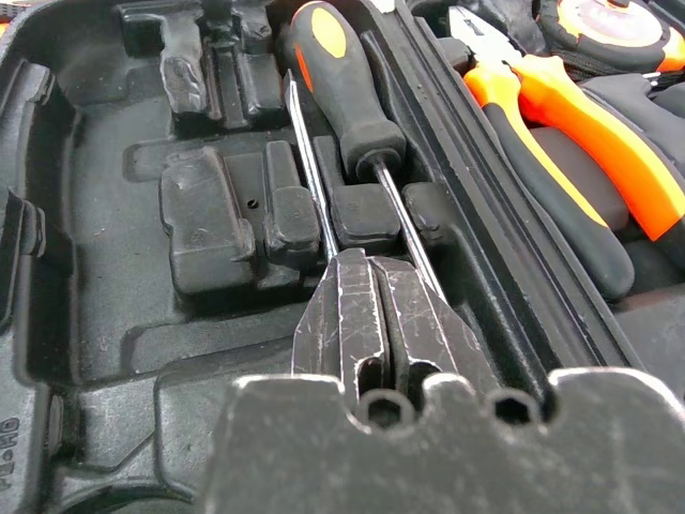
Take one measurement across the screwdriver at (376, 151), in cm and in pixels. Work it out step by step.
True size: about 2.0 cm
Edges: (345, 165), (404, 139)
Apparent size = sqrt((404 - 345)^2 + (165 - 139)^2) = 64 px
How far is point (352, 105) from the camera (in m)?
0.139
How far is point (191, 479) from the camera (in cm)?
8.4
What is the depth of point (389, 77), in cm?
15.1
